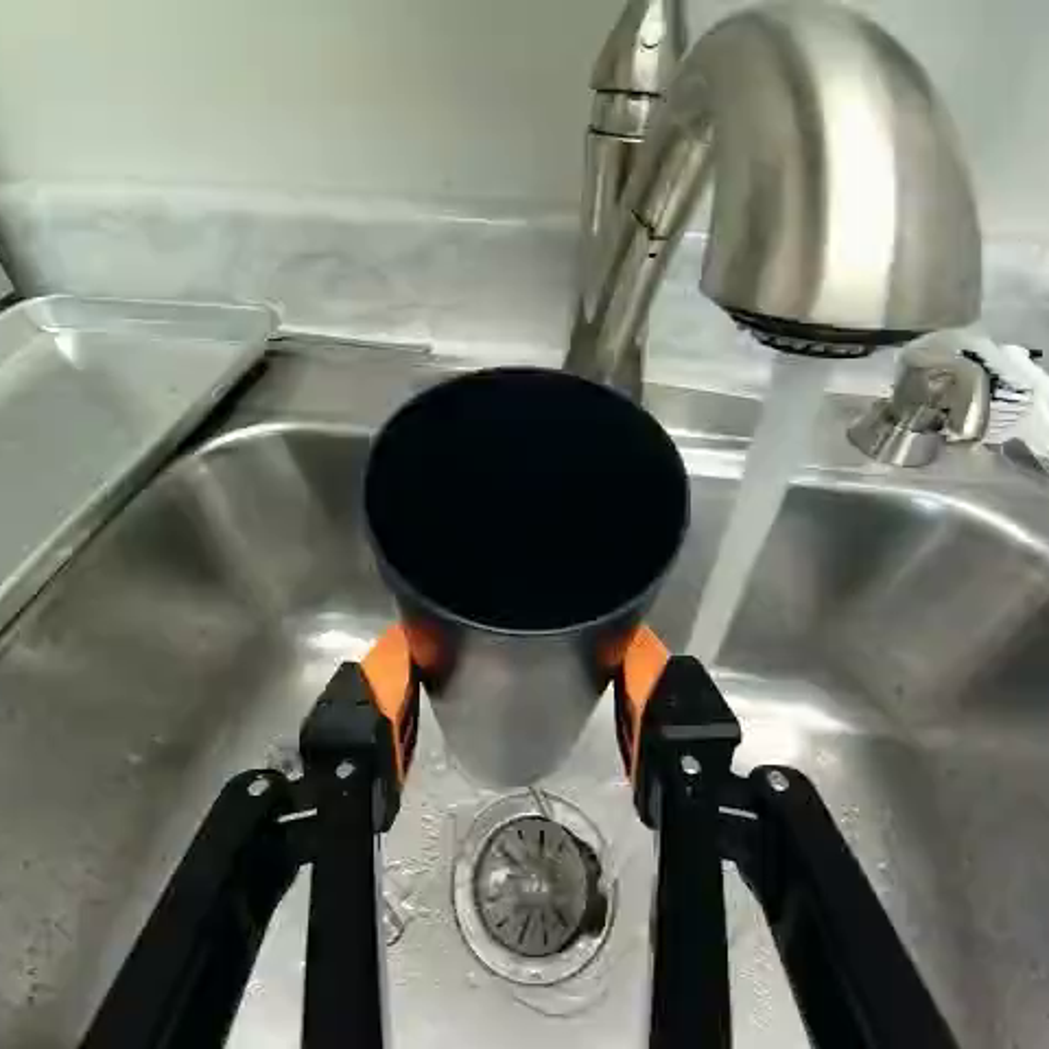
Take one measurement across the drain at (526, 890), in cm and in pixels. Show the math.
Real size ≈ 10.3 cm
Endpoints: (456, 905), (601, 875)
Size in pixels = √((601 − 456)² + (905 − 875)²) = 148 px
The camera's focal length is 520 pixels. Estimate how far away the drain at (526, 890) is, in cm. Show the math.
Depth = focal length × real size ÷ size in pixels = 520 × 10.3 ÷ 148 = 36.2 cm
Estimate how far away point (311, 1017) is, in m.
0.08
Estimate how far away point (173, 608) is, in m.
0.34
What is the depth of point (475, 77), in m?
0.33
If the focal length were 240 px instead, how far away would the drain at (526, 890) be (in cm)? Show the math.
Depth = focal length × real size ÷ size in pixels = 240 × 10.3 ÷ 148 = 16.7 cm
